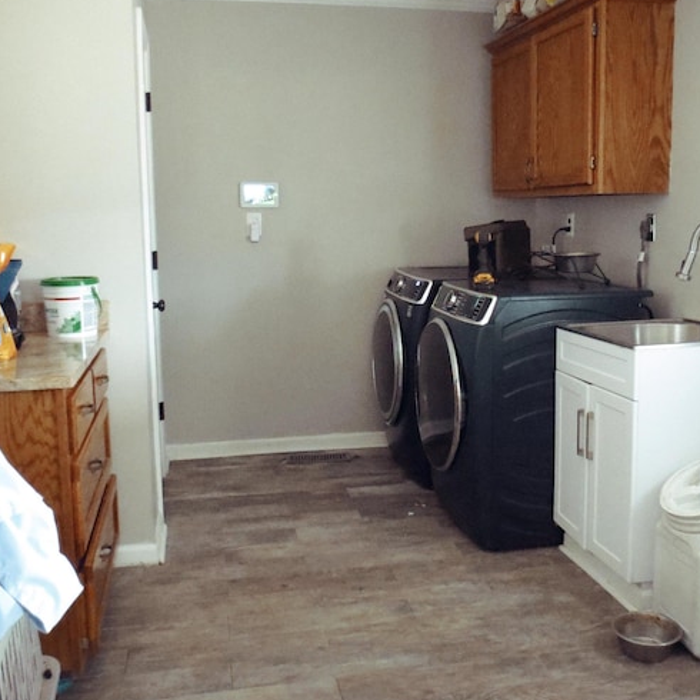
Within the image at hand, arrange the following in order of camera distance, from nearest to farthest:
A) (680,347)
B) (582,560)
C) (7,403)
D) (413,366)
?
1. (7,403)
2. (680,347)
3. (582,560)
4. (413,366)

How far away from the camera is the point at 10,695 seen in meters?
1.79

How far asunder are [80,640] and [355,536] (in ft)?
4.17

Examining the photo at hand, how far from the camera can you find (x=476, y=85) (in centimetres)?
434

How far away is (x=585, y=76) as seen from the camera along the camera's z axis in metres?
3.19

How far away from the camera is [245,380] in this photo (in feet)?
14.3

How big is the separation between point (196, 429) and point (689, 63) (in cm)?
274

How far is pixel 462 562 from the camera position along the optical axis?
121 inches

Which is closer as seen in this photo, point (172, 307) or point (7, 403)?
point (7, 403)

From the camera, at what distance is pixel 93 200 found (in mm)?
2926

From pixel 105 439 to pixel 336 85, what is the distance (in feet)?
7.29

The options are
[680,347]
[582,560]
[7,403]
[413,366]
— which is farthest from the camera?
[413,366]

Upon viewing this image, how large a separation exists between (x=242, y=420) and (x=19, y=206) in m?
1.80

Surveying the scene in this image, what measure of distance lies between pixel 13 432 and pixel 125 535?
3.47ft

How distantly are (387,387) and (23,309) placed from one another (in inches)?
67.0

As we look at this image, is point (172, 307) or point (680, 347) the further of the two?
point (172, 307)

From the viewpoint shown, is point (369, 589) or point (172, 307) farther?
point (172, 307)

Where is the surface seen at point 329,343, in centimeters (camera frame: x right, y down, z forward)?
(-10, -3, 441)

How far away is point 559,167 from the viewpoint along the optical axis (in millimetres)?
3467

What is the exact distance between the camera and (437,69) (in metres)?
4.29

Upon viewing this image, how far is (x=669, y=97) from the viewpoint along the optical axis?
125 inches

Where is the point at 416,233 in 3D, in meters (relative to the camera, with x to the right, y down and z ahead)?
(0.33, -0.59, 4.39)

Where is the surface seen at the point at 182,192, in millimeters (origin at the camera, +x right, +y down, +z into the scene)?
(-792, -747, 4164)
